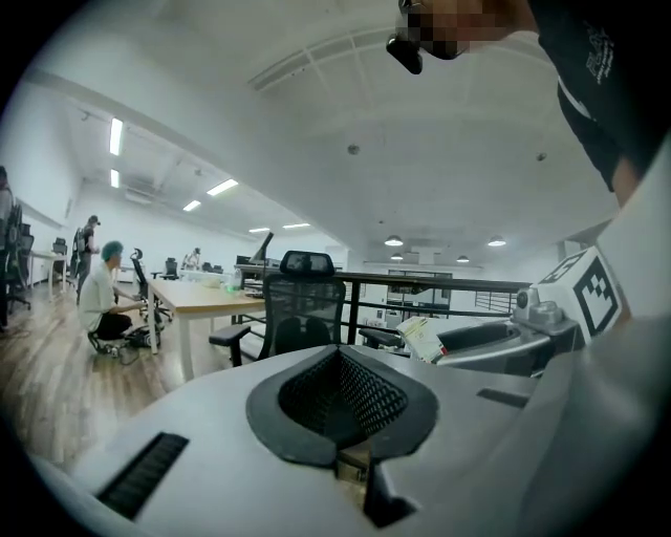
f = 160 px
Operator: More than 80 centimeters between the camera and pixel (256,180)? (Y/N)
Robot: Y
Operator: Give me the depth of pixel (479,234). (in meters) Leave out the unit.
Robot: 4.505
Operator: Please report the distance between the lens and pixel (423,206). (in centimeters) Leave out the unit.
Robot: 400.6
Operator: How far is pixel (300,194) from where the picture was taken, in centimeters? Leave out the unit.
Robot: 271.3
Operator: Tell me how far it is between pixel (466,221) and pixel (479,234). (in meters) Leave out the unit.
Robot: 1.118
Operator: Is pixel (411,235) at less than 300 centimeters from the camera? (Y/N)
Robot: N
